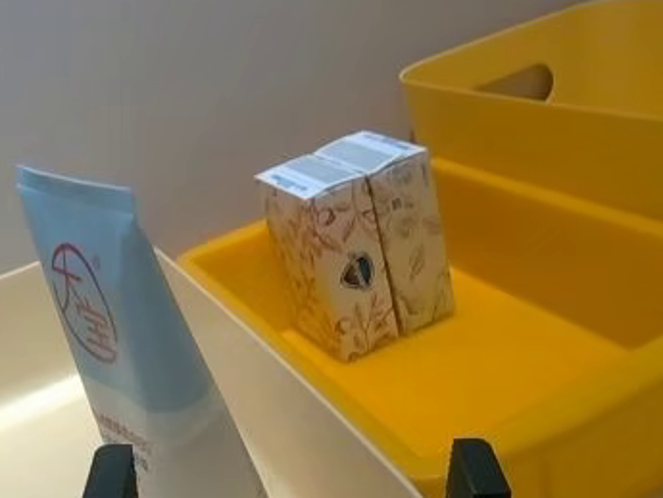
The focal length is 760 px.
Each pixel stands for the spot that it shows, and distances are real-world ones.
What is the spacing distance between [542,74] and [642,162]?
246mm

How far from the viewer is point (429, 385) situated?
385 millimetres

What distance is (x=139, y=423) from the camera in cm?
21.4

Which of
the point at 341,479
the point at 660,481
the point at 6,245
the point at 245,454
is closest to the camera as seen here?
the point at 245,454

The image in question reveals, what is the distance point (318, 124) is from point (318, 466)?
0.903 ft

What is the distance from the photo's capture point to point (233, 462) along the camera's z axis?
0.744 ft

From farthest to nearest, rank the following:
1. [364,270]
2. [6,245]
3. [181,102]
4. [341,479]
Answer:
[181,102] → [6,245] → [364,270] → [341,479]

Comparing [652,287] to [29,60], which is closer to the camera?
[652,287]

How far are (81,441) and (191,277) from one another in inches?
4.59

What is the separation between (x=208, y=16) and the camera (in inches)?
17.64

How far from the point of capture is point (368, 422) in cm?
25.4

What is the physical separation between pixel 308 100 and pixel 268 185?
0.109m

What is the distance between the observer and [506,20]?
1.810ft

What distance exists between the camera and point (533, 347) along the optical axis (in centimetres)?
39.9

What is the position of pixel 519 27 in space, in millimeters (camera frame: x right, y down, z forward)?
(128, -151, 550)

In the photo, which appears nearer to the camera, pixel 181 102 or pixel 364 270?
pixel 364 270

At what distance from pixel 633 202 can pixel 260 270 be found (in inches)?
7.81

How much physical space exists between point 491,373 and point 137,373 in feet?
0.741

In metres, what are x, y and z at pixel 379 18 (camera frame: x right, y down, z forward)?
(0.029, -0.146, 0.502)

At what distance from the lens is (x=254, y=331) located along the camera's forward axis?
0.328m

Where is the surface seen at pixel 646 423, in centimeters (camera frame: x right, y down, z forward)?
(11.0, 6.2, 26.9)

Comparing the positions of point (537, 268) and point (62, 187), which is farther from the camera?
point (537, 268)

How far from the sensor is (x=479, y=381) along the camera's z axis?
38.2 cm
